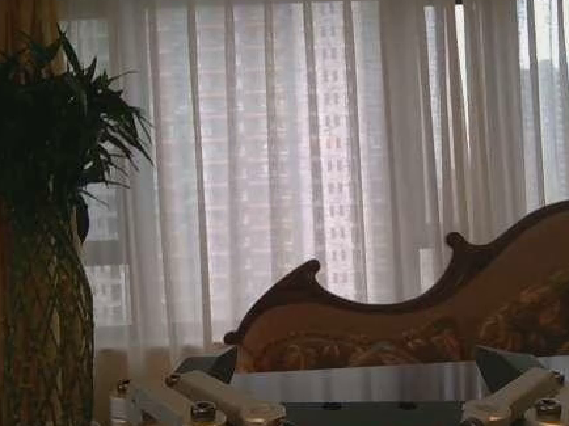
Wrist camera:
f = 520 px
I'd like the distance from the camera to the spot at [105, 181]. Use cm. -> It's 197.5 centimetres away.
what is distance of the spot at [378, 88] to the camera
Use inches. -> It's roughly 100.3 inches from the lens.
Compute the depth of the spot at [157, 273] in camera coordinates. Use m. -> Roughly 2.579 metres from the viewpoint.
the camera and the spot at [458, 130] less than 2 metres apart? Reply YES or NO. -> NO.
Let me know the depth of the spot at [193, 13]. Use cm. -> Maybe 260.2 centimetres.
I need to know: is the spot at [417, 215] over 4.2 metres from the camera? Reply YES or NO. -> NO.
